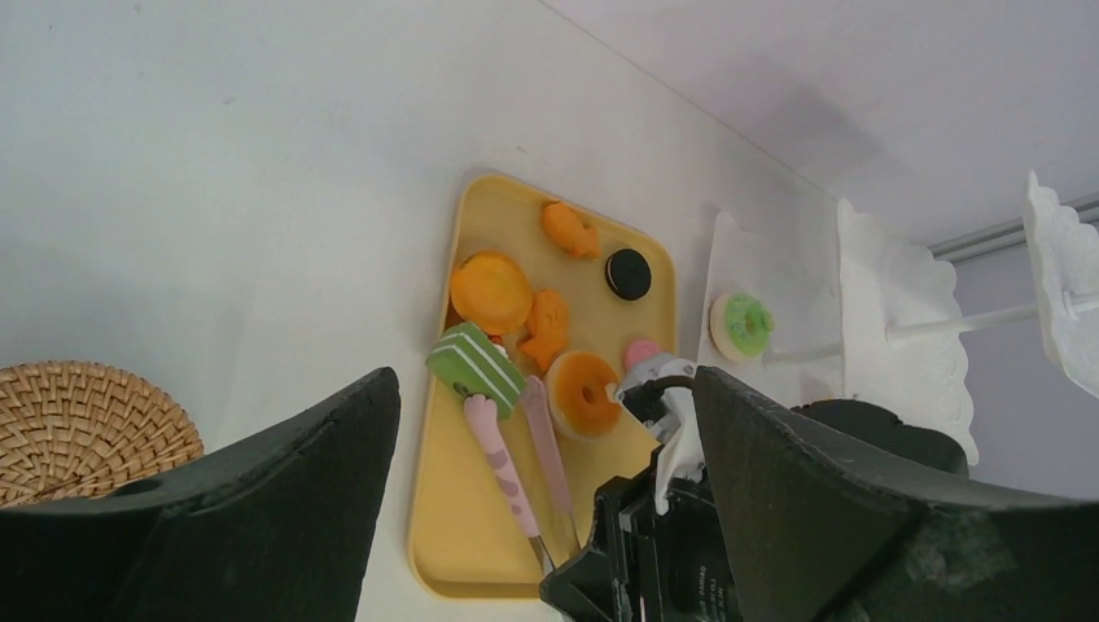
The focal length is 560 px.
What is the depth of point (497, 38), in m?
0.51
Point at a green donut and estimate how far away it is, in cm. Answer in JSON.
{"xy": [749, 323], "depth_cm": 54.7}
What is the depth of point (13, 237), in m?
0.28
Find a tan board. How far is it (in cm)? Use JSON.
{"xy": [471, 556], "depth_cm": 36.5}
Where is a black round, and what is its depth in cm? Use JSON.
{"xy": [627, 266], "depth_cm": 50.3}
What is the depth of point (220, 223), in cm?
33.7
